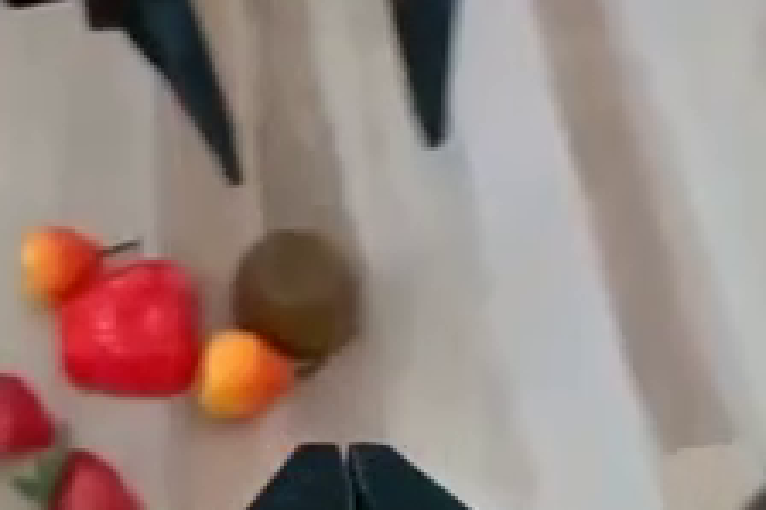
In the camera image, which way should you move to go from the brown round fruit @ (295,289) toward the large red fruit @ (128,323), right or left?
left
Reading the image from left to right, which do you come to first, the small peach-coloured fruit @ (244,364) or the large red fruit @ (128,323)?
the large red fruit
